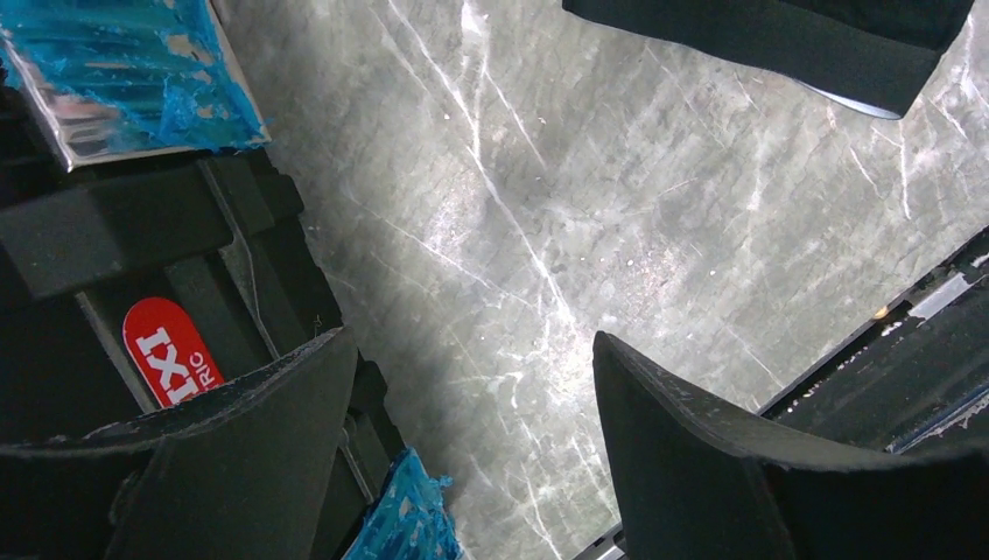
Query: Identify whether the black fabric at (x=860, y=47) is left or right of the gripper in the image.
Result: Should be right.
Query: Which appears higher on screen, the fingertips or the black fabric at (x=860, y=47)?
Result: In the photo, the black fabric at (x=860, y=47) appears higher than the fingertips.
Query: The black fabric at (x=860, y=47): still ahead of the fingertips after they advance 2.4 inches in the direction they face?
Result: yes
